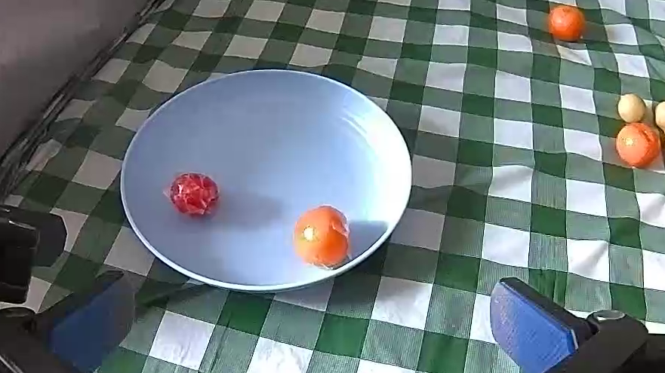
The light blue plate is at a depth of 40.8 centimeters.
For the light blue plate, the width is 19.1 centimeters.
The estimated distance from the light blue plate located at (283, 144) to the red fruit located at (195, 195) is 8.3 centimeters.
